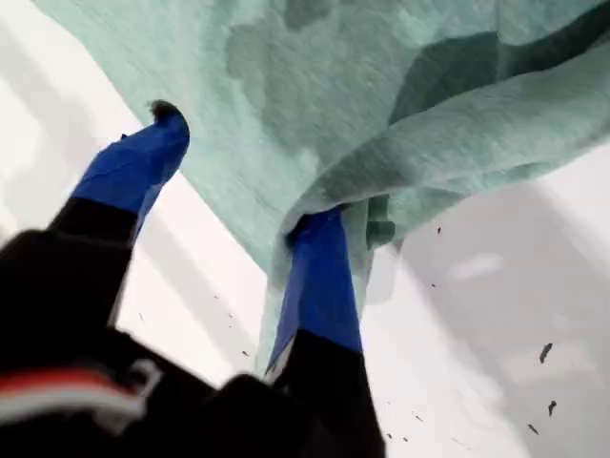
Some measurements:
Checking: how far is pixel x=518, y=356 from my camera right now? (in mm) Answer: 206mm
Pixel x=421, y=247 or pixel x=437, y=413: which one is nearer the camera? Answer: Pixel x=421, y=247
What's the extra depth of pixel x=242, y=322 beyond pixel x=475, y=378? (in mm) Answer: 61mm
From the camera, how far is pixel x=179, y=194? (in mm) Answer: 250mm
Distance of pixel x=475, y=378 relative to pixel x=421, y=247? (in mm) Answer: 75mm
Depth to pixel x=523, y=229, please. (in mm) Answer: 176mm
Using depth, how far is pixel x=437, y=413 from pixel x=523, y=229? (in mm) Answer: 122mm
